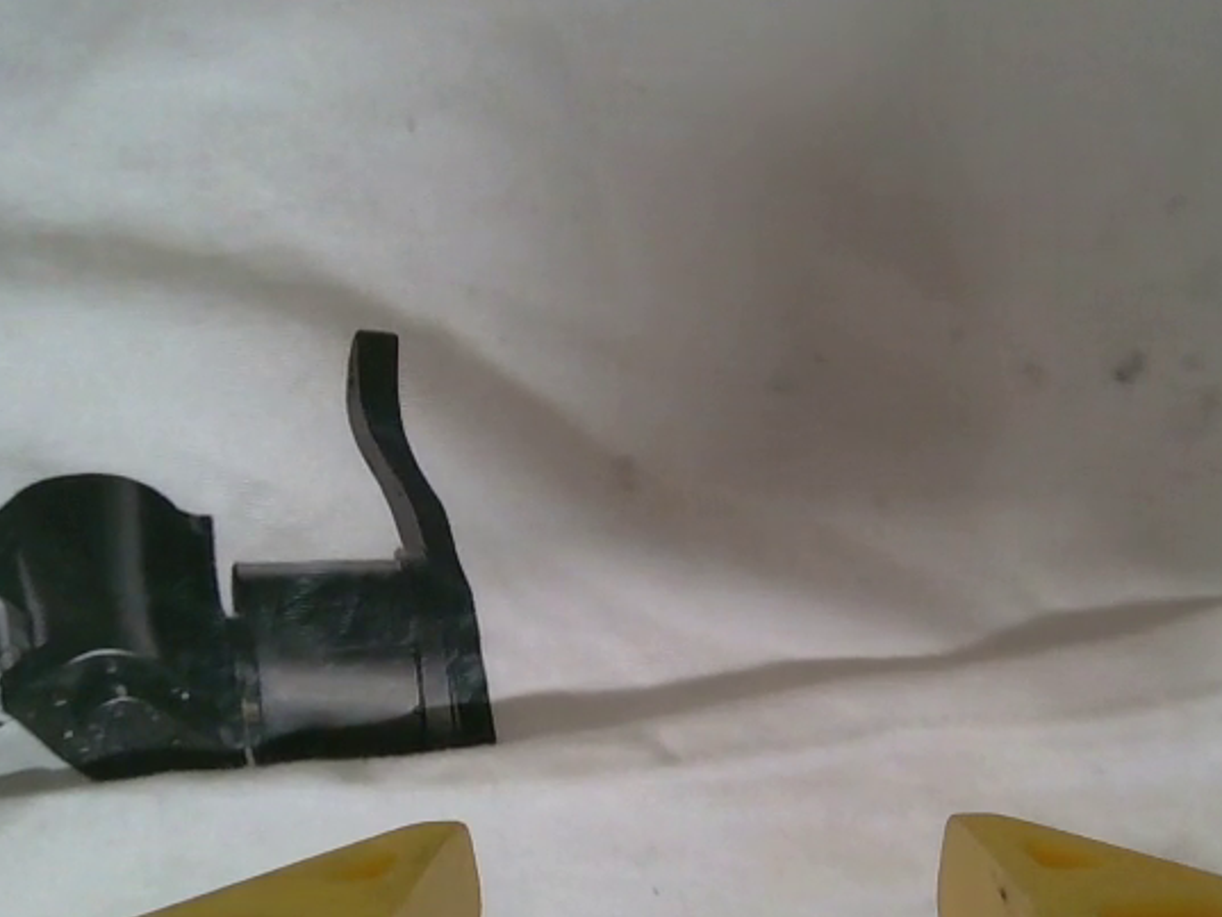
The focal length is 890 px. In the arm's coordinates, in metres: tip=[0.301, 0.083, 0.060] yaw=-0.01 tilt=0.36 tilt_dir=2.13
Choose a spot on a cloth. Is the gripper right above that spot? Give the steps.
Cloth: pixel (911, 360)
Spot straight below the gripper: (765, 707)
Offset right in the picture ≈ 0.021 m
Offset up in the picture ≈ 0.053 m
Picture right, in the arm's axes = (cos(yaw), sin(yaw)) = (cos(-0.01), sin(-0.01)) = (1.000, -0.010)
Picture up, in the arm's axes = (-sin(yaw), cos(yaw)) = (0.010, 1.000)
Move = offset right × picture right + offset up × picture up = 0.021 × (1.000, -0.010) + 0.053 × (0.010, 1.000) = (0.022, 0.053) m
Target = tip + move = (0.301, 0.083) + (0.022, 0.053) = (0.323, 0.136) m
Distance to move = √(0.022² + 0.053²) = 0.057 m
Lined up (within 0.02 m)? 0.057 ≥ 0.02, so no
